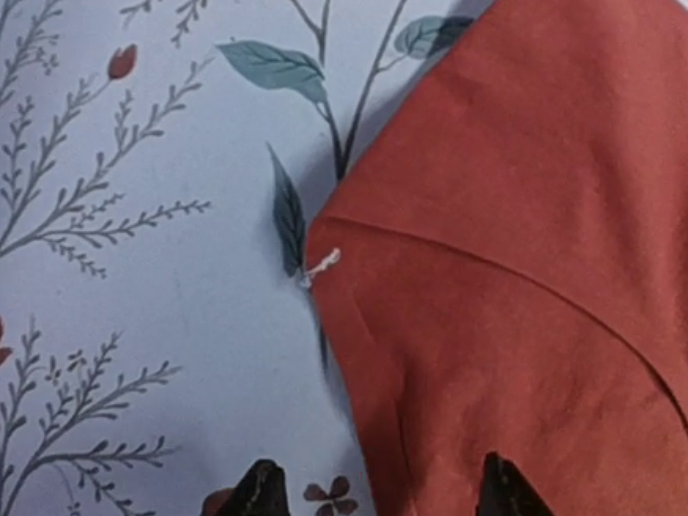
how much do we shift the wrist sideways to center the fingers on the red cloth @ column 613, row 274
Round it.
Best guess: 5 centimetres right.
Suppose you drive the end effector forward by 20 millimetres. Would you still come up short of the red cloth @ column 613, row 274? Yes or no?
Yes.
